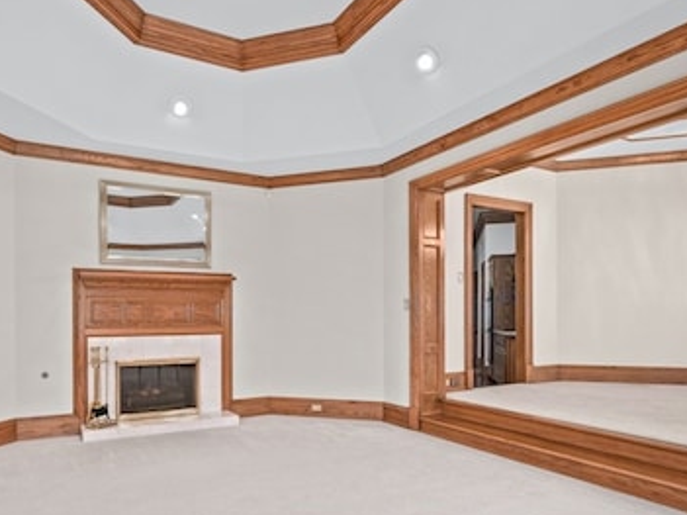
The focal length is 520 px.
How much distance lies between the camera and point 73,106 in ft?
14.2

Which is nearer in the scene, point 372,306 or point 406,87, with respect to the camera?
point 406,87

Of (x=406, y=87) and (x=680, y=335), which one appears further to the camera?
(x=680, y=335)

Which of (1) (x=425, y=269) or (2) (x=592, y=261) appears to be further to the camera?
(2) (x=592, y=261)

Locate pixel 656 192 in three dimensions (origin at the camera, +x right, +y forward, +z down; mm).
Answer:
(4078, 7562, -785)

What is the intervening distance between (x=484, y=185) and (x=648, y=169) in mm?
2375

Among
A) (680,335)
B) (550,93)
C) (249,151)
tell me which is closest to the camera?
(550,93)

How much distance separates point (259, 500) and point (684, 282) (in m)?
6.62

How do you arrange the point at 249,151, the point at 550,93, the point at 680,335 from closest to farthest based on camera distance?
the point at 550,93 → the point at 249,151 → the point at 680,335

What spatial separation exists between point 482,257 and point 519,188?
3.08 metres

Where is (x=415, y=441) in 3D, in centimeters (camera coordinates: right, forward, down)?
(63, 464, 168)

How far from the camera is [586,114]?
3.84m

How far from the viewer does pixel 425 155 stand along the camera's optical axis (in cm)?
525

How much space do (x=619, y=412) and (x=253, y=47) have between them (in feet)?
15.0

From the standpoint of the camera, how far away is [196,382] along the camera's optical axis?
17.5 ft

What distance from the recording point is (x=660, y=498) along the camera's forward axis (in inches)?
125

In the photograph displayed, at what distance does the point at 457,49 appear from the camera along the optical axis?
4137 mm

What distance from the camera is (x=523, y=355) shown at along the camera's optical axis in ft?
23.5

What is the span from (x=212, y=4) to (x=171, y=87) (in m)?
0.93

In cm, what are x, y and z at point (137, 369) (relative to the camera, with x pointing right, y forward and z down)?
(-213, 507, 116)

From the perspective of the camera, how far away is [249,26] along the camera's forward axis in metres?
4.37

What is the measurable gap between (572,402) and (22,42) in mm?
5763

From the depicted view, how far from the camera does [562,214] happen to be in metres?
7.71
